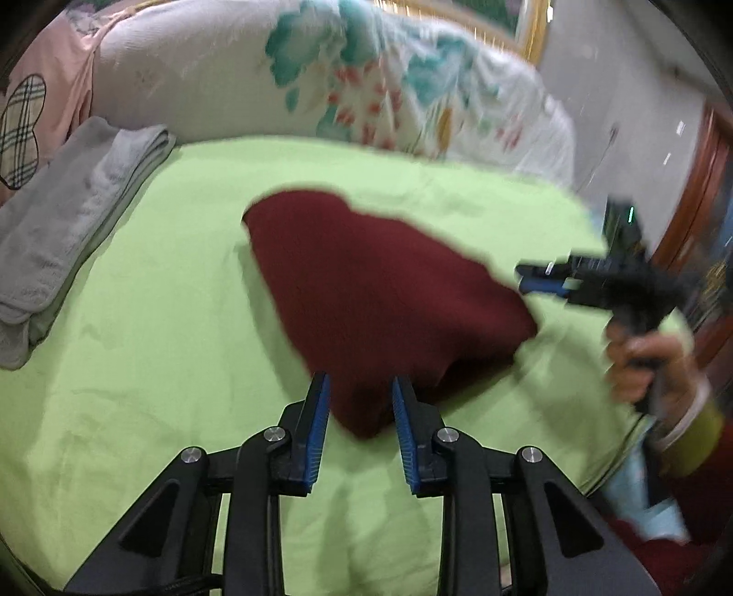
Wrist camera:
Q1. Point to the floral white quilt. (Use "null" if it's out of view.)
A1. (321, 87)

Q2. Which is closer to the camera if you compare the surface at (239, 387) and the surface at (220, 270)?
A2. The surface at (239, 387).

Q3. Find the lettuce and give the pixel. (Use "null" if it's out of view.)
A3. null

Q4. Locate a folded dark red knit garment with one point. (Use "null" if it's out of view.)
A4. (380, 298)

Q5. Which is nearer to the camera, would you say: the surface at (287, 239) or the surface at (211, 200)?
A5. The surface at (287, 239).

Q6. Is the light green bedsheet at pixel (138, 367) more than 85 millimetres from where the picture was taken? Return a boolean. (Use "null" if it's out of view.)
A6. True

